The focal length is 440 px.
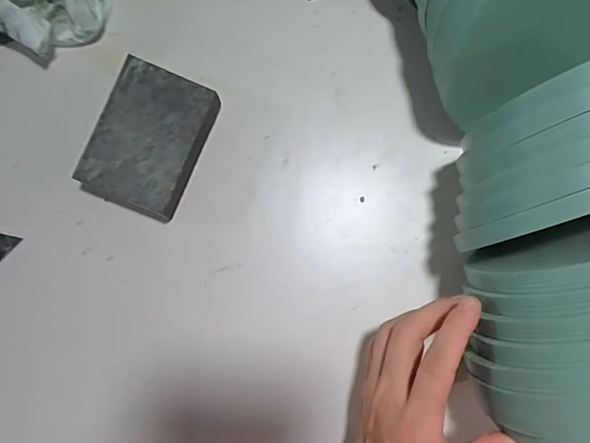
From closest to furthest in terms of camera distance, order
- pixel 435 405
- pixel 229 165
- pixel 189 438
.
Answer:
pixel 435 405 < pixel 189 438 < pixel 229 165

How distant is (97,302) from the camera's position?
343mm

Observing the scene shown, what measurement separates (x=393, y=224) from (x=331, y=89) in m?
0.120

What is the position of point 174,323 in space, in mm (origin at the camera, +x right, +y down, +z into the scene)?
(-90, 78, 338)

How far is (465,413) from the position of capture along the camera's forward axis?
329mm

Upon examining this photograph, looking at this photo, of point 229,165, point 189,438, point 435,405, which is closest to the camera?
point 435,405

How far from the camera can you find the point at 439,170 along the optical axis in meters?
0.355

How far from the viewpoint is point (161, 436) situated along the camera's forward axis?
0.321 m

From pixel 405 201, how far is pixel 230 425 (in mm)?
220

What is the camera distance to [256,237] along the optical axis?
35.3 cm

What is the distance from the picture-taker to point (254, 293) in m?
0.349

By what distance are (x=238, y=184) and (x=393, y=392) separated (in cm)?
19.7

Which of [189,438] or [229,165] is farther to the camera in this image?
[229,165]

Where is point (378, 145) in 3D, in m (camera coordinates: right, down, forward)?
(0.069, -0.062, 0.360)

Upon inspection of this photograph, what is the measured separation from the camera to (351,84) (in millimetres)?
366

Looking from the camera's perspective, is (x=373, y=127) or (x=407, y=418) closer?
(x=407, y=418)

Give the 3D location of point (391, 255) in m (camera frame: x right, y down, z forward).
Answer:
(0.077, 0.027, 0.344)

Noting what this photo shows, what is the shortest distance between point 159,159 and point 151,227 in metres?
0.055

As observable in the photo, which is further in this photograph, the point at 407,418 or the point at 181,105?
the point at 181,105

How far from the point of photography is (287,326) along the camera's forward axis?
1.133 feet

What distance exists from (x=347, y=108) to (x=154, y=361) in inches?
9.72

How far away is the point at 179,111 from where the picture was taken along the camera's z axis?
33.6cm

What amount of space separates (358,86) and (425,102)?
56 millimetres
